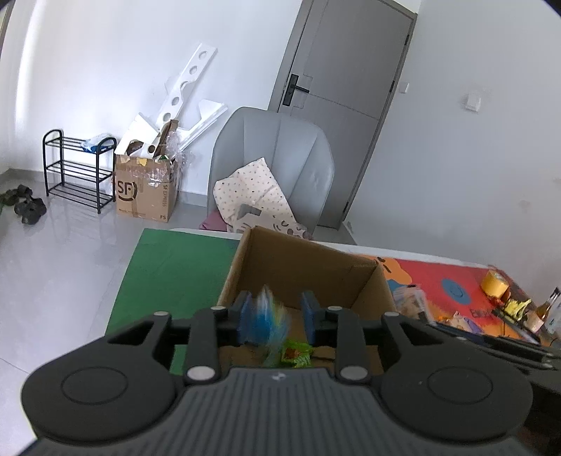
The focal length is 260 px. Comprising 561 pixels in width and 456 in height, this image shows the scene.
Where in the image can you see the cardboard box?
(302, 267)

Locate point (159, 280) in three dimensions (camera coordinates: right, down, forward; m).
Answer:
(-0.151, 0.057, 0.308)

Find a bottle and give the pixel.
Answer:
(545,310)

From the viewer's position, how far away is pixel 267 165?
3.279 ft

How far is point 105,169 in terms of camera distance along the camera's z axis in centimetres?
150.7

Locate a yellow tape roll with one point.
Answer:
[494,282]

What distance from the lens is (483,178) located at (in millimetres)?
933

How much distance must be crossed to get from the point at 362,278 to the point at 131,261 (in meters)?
0.300

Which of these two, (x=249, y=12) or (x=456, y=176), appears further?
(x=249, y=12)

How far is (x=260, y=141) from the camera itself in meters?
0.963

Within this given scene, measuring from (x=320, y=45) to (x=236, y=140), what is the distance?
3.882 ft

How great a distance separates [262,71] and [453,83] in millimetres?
1228

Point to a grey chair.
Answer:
[274, 168]

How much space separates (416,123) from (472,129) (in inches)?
19.40

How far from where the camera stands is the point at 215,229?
2.829ft

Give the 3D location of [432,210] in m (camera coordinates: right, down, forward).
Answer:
(0.859, -0.137, 1.272)

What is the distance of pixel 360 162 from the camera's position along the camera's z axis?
1.971m

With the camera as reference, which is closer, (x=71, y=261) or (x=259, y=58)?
(x=71, y=261)

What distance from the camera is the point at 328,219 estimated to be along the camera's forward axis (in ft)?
7.275

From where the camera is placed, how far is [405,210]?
1.493m

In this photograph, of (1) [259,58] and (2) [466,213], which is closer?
(2) [466,213]
